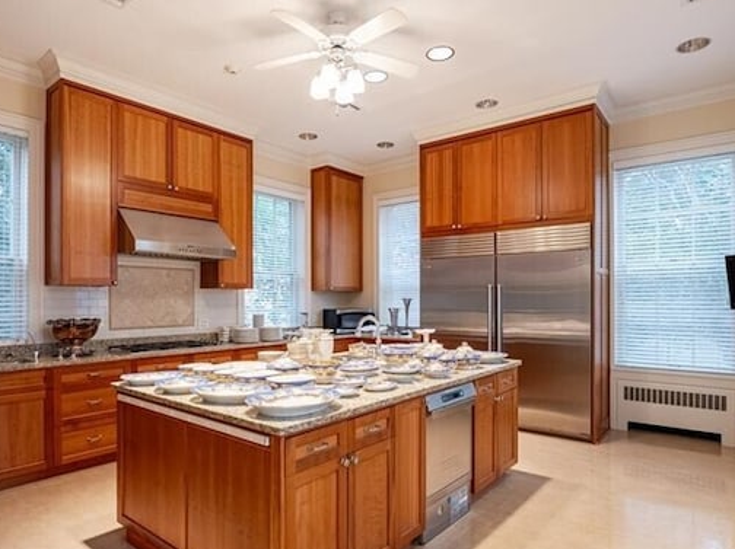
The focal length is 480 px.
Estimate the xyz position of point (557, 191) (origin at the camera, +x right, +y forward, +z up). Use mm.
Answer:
(1767, 4523, 764)

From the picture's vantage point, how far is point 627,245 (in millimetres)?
4850

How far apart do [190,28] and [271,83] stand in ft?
3.13

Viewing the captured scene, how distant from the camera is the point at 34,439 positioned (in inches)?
132

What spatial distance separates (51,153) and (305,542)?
146 inches

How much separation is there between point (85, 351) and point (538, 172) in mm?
4365

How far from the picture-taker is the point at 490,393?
3.16 metres

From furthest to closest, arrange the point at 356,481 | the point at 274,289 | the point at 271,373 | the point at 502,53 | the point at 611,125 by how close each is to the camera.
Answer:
the point at 274,289 → the point at 611,125 → the point at 502,53 → the point at 271,373 → the point at 356,481

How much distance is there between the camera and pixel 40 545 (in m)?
2.47

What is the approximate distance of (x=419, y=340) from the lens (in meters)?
5.48

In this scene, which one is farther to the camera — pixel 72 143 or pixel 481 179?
pixel 481 179

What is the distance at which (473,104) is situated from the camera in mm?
4744

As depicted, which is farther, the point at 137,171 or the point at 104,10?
the point at 137,171

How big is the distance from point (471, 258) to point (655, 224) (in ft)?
5.80

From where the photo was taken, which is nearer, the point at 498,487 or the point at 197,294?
the point at 498,487

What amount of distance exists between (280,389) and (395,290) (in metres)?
4.36

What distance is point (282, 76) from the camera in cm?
416

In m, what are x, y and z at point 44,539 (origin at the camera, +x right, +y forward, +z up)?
(-1.77, 2.53, -1.46)

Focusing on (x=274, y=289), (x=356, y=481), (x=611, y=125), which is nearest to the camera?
(x=356, y=481)

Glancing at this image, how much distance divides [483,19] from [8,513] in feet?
14.4

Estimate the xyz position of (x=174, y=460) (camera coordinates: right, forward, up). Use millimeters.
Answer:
(-890, 2154, -861)

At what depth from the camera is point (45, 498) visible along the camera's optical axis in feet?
10.1

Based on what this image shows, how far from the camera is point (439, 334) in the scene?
17.0 feet
